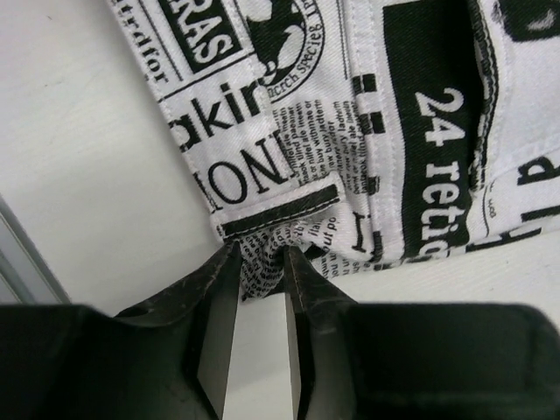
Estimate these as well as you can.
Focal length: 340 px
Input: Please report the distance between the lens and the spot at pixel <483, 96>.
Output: Approximately 5.4 in.
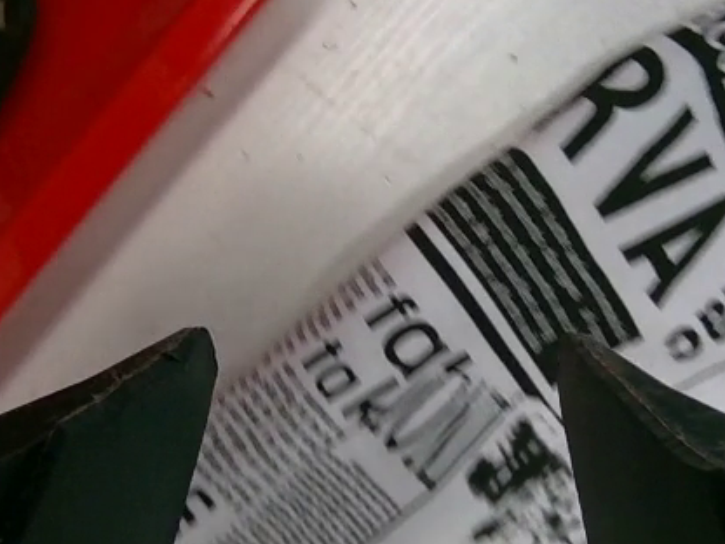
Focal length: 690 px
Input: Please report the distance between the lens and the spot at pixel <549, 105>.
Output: Approximately 10.3 in.
